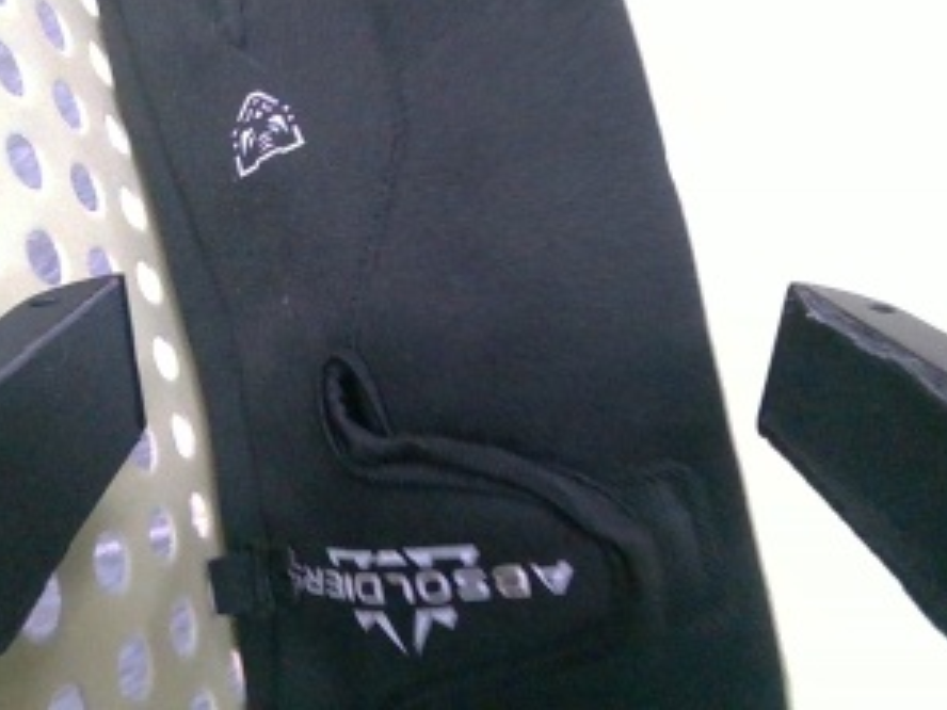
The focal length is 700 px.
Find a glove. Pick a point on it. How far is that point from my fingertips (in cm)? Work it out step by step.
Where the fingertips would meet: at (437, 296), depth ≈ 10.8 cm
Glove: at (385, 97), depth ≈ 11.7 cm
Ahead = object depth - fingertip depth = 11.7 - 10.8 = 0.9 cm
Right of the fingertips ≈ -0.8 cm
Down from the fingertips ≈ -3.4 cm
Straight-line distance = √(ahead² + right² + down²) = √(0.9² + (-0.8)² + (-3.4)²) = 3.6 cm
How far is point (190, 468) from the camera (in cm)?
12.0
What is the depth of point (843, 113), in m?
0.14
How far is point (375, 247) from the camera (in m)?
0.11
